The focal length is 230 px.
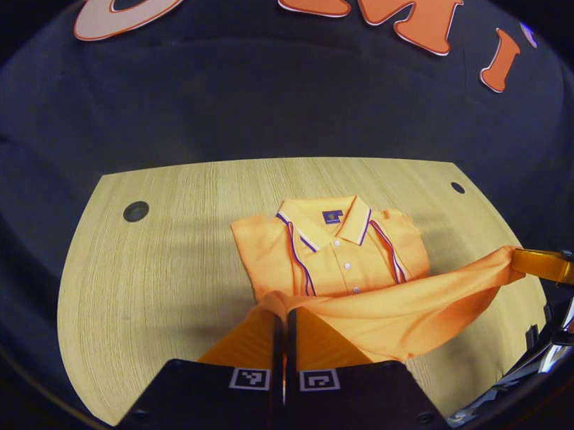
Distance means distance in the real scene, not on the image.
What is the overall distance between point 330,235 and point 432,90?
441 mm

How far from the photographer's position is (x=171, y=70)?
0.848ft

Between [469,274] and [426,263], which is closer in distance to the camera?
[469,274]

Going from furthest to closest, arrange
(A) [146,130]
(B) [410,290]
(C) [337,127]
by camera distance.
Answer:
(C) [337,127]
(A) [146,130]
(B) [410,290]

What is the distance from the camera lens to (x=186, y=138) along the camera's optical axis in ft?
1.296

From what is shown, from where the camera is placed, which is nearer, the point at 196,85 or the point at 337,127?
the point at 196,85

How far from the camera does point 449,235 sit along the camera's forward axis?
39.6 centimetres

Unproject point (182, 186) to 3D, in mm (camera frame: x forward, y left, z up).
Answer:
(412, 207, 64)

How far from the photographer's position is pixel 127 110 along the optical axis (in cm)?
29.2

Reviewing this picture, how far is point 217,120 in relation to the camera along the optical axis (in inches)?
14.84

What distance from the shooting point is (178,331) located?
232mm

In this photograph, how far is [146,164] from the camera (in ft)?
1.395

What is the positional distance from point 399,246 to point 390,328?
0.181m

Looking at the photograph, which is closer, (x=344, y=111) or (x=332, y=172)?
(x=344, y=111)

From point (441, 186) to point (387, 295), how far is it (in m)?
0.504

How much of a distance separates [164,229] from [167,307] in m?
0.151

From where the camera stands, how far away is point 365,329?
200 mm

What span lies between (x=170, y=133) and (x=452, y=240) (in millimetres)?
631

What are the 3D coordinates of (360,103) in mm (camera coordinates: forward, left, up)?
(393, -151, 261)

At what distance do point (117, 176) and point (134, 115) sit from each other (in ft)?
0.623

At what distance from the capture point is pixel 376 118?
0.435 metres

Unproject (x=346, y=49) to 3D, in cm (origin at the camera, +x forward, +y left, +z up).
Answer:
(27.9, -10.3, 32.6)

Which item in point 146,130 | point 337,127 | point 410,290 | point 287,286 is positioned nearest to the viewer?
point 410,290
